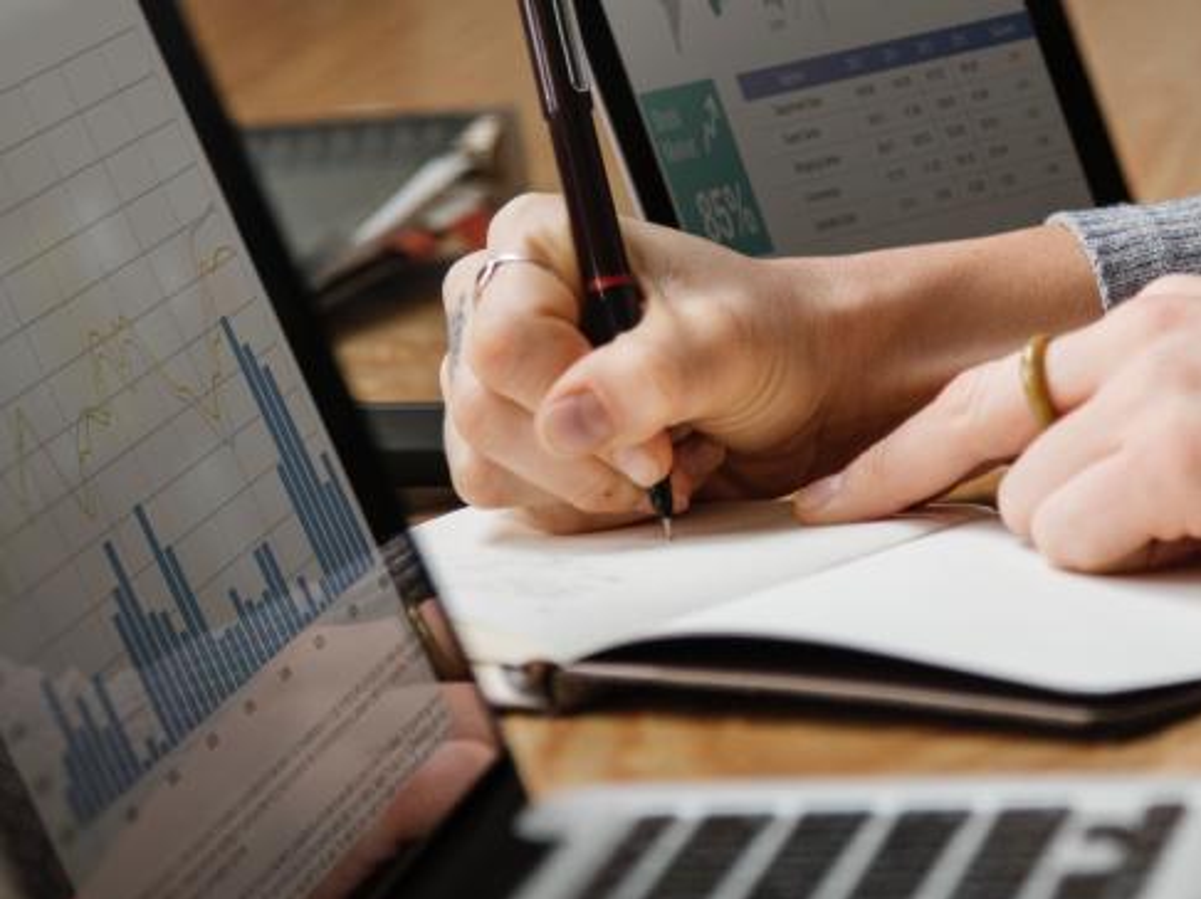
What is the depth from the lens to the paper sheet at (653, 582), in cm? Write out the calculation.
Edges: (414, 533), (959, 519)
Actual size parallel to the image plane ≈ 12.1 cm
Apparent size = √((959 − 414)² + (533 − 519)²) = 545 px
Focal length ≈ 3870 px
Distance = focal length × actual size ÷ apparent size = 3870 × 12.1 ÷ 545 = 85.9 cm
